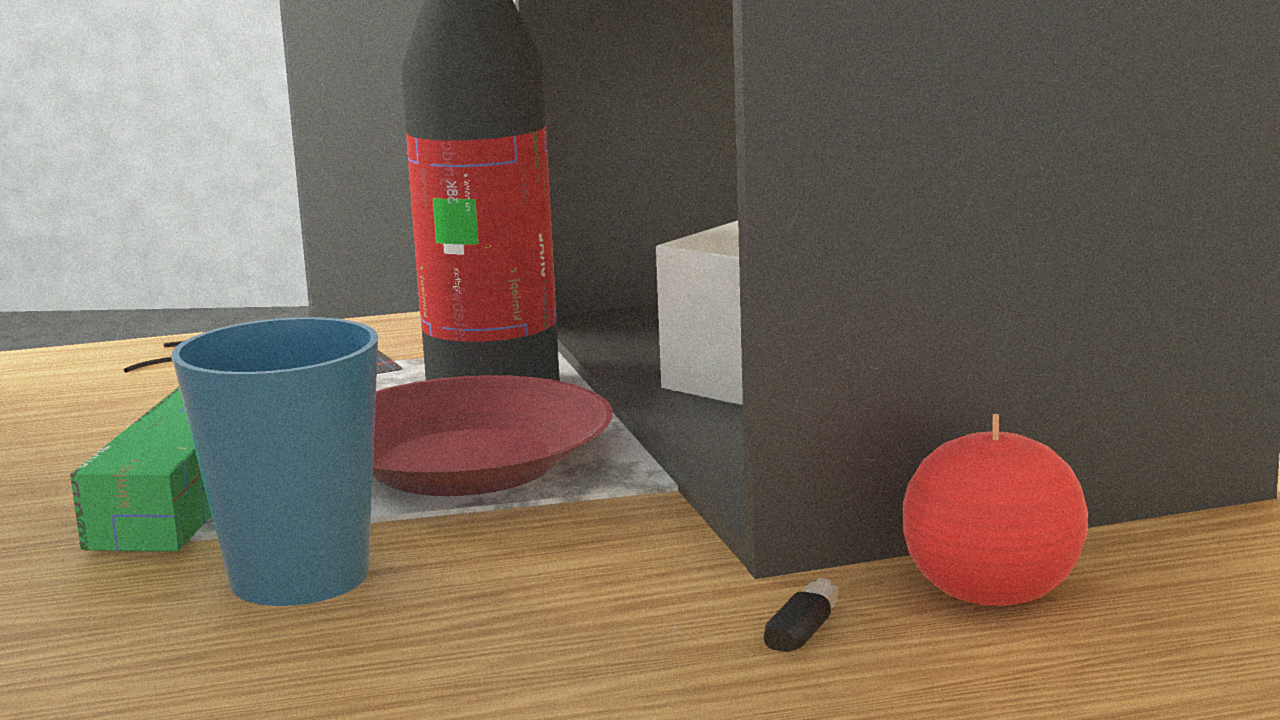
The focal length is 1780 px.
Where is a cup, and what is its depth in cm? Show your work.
Location: (285, 451)
Opposite edges: (274, 319), (274, 605)
Size in pixels = 605 − 319 = 286 px
Actual size ≈ 12.6 cm
Distance from the camera = focal length × actual size / size in pixels = 1780 × 12.6 / 286 = 78.4 cm
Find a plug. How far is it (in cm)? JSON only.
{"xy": [801, 616], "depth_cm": 68.7}
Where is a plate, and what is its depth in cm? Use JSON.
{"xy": [480, 432], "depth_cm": 93.0}
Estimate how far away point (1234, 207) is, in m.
0.768
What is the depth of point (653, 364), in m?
1.022
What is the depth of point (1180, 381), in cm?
78.4
